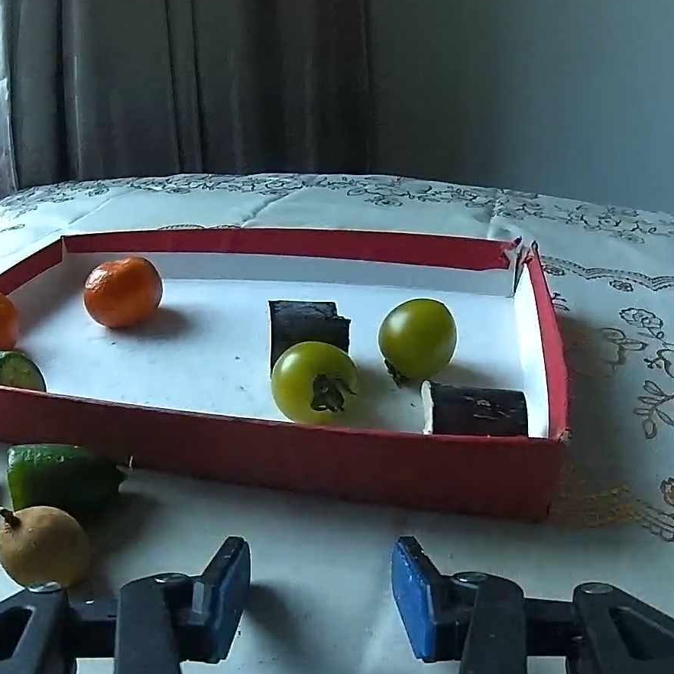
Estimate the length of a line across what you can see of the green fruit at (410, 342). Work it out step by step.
Physical size ≈ 3.4 cm
Edges: (382, 354), (455, 325)
Size in the image = √((455 − 382)² + (354 − 325)²) = 79 px
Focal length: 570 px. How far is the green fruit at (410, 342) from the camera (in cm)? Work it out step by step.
Distance = focal length × physical size ÷ size in the image = 570 × 3.4 ÷ 79 = 24.5 cm
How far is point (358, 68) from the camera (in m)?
1.181
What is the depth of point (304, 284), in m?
0.346
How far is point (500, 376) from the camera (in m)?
0.258
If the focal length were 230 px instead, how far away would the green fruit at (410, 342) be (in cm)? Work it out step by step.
Distance = focal length × physical size ÷ size in the image = 230 × 3.4 ÷ 79 = 9.9 cm
